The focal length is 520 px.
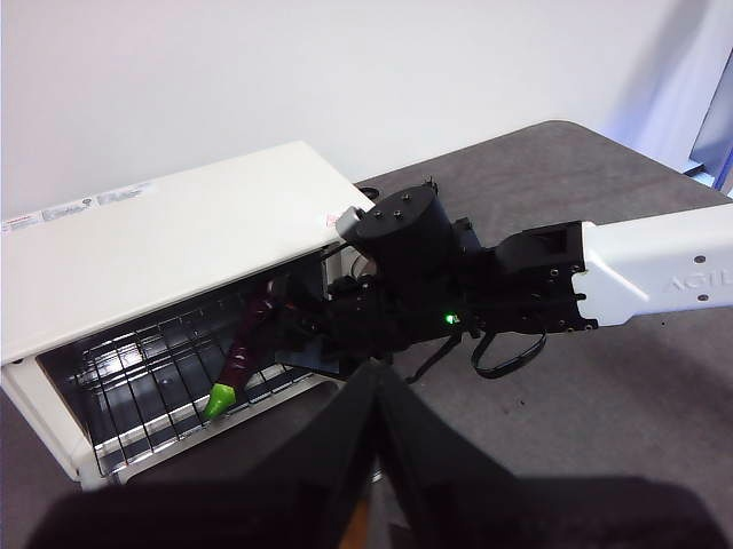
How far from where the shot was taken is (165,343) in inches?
24.58

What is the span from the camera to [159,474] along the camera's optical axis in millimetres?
540

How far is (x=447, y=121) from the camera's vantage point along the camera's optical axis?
101.4 cm

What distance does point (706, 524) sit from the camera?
2.03 inches

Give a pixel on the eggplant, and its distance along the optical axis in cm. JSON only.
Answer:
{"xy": [246, 344], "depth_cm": 51.9}

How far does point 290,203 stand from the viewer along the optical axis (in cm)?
54.6

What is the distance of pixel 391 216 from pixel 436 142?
718 millimetres

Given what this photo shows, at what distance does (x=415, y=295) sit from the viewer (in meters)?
0.382

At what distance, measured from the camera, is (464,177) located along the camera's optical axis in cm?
98.7

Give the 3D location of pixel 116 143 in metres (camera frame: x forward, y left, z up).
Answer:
(0.714, 0.354, 0.180)

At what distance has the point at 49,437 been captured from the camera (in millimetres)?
447

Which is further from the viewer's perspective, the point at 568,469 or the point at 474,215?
the point at 474,215

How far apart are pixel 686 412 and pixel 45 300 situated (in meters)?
0.660

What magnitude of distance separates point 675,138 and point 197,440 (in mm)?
1562

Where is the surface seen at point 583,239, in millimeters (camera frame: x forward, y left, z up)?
(340, -135, 23)

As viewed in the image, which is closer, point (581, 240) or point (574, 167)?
point (581, 240)

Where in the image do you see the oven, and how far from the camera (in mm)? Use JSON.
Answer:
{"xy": [173, 240], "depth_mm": 496}

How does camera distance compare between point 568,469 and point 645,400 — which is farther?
point 645,400

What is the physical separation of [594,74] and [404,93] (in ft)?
1.701
